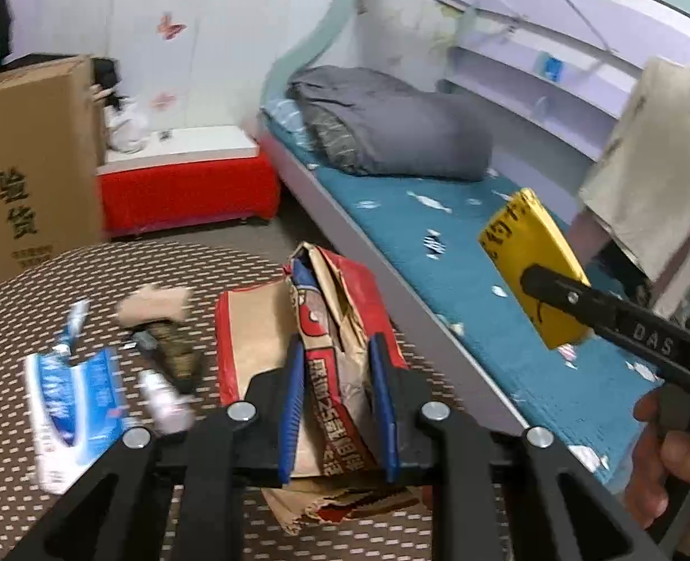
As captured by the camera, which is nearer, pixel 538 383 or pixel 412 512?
pixel 412 512

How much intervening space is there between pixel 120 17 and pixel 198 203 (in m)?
0.921

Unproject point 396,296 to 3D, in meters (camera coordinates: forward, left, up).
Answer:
(0.949, -0.142, -0.045)

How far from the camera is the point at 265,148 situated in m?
1.574

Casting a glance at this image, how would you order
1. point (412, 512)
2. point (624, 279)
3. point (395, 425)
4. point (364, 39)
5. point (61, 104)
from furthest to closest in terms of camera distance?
point (364, 39), point (624, 279), point (61, 104), point (412, 512), point (395, 425)

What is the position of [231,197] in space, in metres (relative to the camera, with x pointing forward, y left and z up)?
(1.407, 0.487, 0.354)

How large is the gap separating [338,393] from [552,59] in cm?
195.3

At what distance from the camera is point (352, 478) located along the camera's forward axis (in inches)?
3.89

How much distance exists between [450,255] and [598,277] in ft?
2.503

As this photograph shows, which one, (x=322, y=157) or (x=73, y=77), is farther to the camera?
(x=322, y=157)

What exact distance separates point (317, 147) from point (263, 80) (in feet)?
1.702

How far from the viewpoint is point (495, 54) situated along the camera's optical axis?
5.159 ft

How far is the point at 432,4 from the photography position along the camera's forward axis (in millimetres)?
1484

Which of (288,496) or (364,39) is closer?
(288,496)

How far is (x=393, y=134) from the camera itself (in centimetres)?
123.0

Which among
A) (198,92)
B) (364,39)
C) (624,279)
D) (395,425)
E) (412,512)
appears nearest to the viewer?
(395,425)

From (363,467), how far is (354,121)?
1263 mm

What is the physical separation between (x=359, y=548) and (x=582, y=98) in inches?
72.28

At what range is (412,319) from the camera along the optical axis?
35.66 inches

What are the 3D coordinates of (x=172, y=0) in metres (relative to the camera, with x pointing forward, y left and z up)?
(0.947, 0.711, 1.143)

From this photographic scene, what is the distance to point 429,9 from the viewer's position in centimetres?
150.5

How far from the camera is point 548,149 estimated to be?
151.8 centimetres

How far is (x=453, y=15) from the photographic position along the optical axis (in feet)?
5.230
